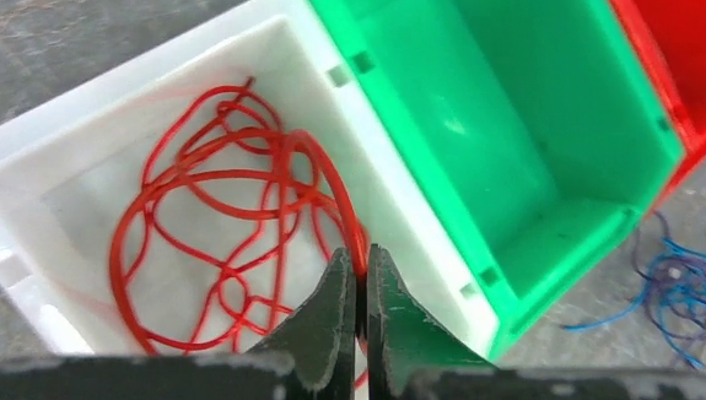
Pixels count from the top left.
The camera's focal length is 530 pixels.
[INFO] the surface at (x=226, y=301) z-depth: 23.4 centimeters.
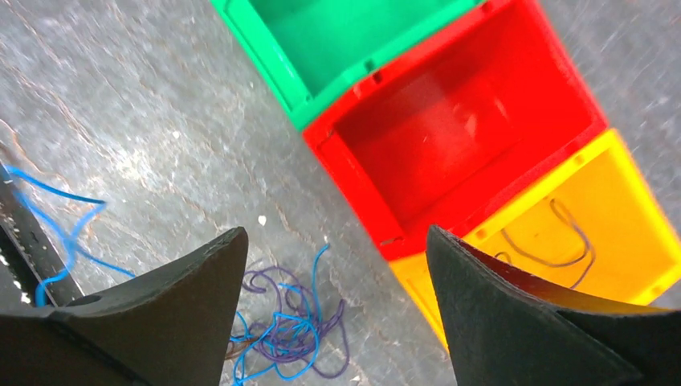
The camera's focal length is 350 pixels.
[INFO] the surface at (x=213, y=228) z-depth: 28.5 centimeters.
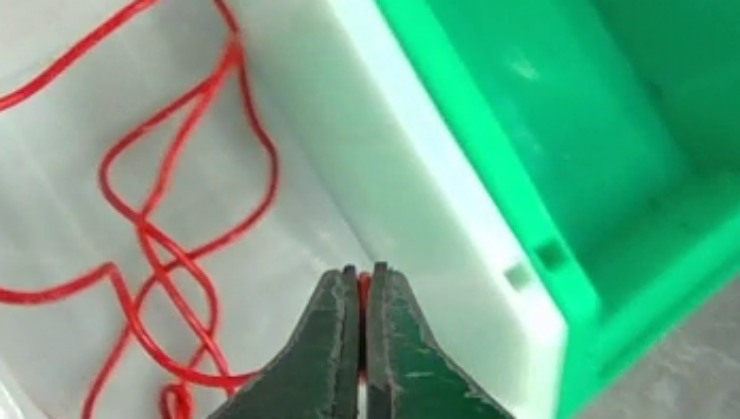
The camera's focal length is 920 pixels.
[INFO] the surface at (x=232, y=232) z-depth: 27.4 centimeters.
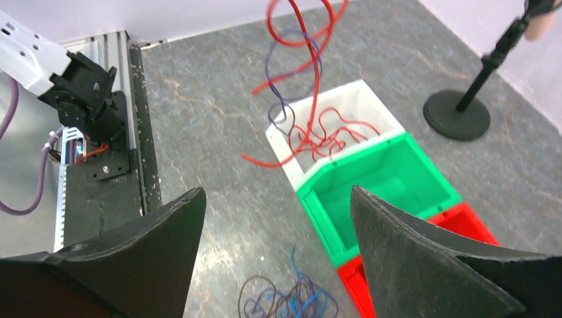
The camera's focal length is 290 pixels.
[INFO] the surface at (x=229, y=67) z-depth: 61.6 centimeters.
